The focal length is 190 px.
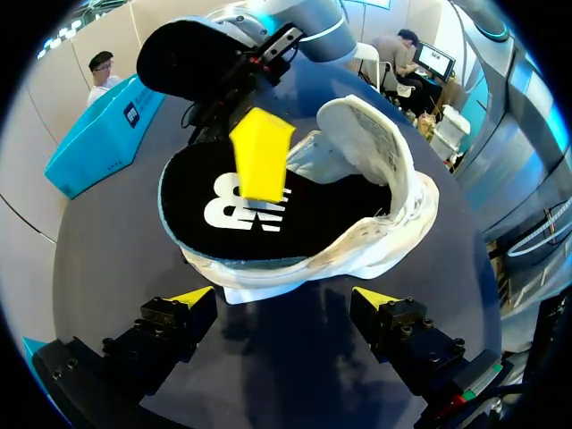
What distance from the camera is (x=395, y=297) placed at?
179 millimetres

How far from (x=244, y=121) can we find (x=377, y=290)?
20.7cm

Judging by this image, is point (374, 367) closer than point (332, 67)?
Yes

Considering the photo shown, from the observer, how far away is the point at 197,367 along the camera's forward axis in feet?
0.479

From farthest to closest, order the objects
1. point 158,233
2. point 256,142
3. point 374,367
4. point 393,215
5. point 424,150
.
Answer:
point 424,150
point 158,233
point 374,367
point 393,215
point 256,142

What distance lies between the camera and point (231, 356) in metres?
0.156

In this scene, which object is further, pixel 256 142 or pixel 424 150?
pixel 424 150

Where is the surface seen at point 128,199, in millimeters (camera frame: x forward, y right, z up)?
(251, -279, 34)

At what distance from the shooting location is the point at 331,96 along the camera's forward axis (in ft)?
1.211

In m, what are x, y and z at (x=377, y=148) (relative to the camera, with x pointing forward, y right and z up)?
(0.100, 0.057, 0.043)

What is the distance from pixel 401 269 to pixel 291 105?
0.359m

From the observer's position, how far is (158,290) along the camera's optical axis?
18.7cm

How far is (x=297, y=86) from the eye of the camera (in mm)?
398

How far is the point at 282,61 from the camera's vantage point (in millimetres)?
97

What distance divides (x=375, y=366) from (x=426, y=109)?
2332 millimetres

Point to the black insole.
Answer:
(258, 215)

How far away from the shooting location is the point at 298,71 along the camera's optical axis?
1.504 ft

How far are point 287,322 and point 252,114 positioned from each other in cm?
18.4
